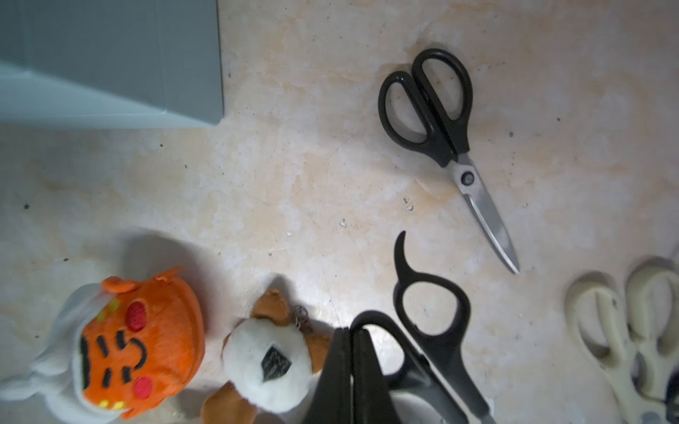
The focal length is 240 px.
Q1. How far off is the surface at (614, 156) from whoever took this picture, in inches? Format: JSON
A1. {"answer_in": 6.8}

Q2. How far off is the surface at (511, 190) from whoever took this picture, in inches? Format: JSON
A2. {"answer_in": 7.1}

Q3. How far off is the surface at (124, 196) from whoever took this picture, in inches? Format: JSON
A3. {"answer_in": 7.9}

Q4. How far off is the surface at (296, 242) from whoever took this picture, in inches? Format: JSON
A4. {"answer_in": 7.7}

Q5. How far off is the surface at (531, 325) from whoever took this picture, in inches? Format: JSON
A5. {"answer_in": 7.6}

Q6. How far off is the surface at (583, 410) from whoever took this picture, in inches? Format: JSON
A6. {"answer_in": 7.8}

